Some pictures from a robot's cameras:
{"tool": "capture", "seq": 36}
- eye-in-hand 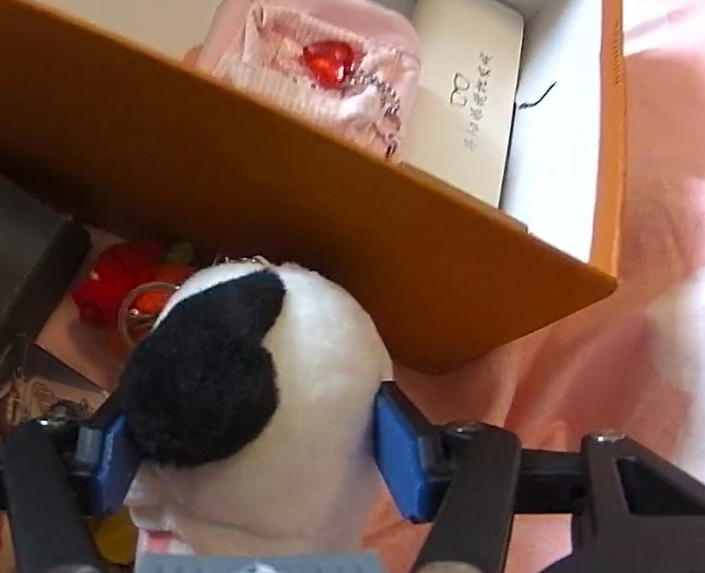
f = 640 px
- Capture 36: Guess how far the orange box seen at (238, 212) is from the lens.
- 20.1 cm
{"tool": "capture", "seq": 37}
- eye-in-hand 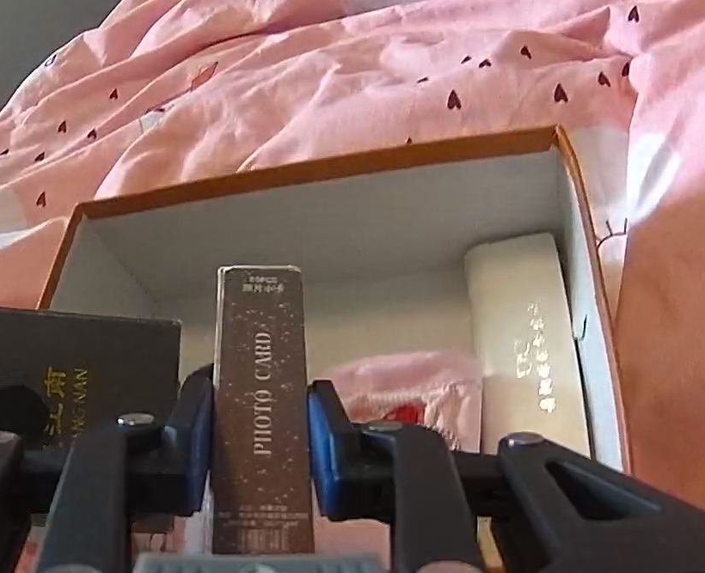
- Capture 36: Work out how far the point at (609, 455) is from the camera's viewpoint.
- 8.7 cm
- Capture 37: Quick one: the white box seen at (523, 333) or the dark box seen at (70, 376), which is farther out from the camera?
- the white box
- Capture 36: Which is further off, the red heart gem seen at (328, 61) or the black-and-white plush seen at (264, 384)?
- the red heart gem
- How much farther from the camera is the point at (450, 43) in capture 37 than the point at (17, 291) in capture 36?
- 31.2 cm
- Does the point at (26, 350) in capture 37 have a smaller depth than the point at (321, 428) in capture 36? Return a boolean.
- false
